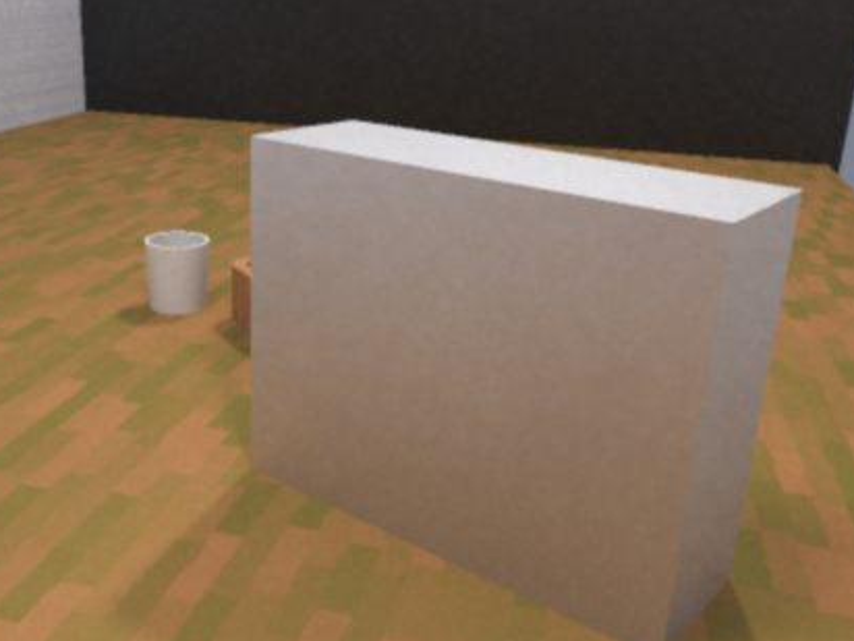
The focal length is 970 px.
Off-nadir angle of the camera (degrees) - 70°
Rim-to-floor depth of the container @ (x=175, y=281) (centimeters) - 3 cm
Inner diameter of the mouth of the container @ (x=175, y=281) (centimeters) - 3 cm
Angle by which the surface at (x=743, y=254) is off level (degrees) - 90°
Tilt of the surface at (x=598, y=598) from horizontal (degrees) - 90°
